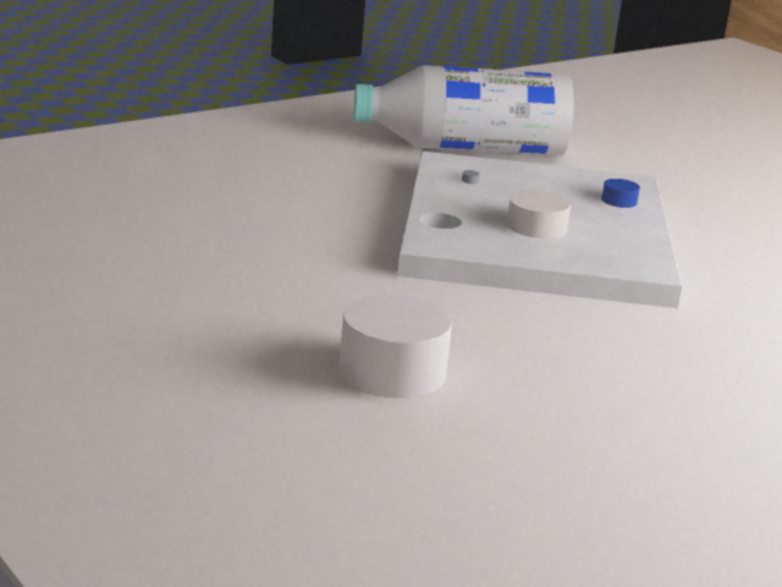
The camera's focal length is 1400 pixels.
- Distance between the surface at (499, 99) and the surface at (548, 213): 7.8 inches
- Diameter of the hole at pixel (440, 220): 1.1 inches
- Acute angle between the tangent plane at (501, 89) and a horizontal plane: 41 deg
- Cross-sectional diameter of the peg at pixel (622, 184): 1.0 inches
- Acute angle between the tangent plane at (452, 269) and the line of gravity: 0 deg
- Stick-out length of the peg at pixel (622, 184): 0.5 inches
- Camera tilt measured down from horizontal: 25 deg
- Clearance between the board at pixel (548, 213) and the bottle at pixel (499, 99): 1.2 inches
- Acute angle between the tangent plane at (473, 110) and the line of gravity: 16 deg
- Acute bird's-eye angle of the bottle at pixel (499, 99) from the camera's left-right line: 4 deg
